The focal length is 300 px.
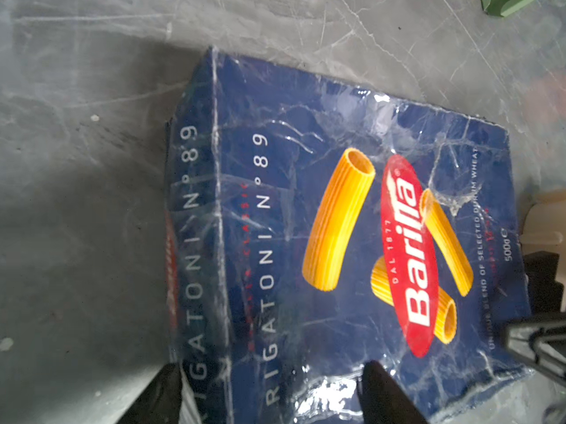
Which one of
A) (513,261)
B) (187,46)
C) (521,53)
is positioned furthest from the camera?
(521,53)

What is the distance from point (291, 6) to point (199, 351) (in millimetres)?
208

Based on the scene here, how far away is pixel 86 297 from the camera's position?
12.9 centimetres

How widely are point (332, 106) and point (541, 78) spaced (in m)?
0.442

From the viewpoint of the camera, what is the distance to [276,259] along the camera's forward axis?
10.5 cm

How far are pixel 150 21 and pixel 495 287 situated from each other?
24.2 cm

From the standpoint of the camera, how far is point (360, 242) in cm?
12.8

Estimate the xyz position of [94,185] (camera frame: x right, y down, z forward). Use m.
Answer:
(-0.086, -0.011, 0.134)

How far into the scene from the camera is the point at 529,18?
410 mm

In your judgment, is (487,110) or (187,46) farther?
(487,110)

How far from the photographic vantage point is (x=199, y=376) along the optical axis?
0.090 meters

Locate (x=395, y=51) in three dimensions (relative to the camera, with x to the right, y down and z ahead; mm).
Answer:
(95, -128, 255)

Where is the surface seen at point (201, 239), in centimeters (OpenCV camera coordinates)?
(-2.7, 0.8, 9.7)

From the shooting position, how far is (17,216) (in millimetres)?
120

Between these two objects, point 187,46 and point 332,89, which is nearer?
point 332,89

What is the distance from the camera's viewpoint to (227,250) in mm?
95

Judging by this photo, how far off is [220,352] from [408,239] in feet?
0.332

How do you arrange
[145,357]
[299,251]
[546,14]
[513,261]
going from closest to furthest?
[299,251] < [145,357] < [513,261] < [546,14]

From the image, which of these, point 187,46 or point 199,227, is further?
point 187,46

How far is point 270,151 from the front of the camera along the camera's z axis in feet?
0.362

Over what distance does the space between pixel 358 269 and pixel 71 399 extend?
12.9 cm

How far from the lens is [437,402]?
0.143 m

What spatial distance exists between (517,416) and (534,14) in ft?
1.546
